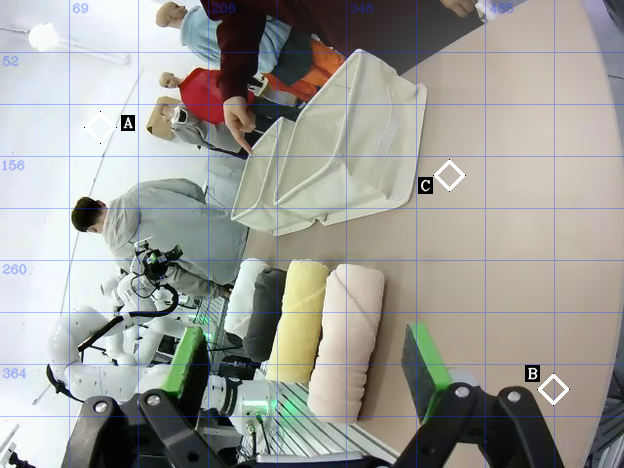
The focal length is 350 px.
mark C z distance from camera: 433 millimetres
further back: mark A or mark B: mark A
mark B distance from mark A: 5321 millimetres
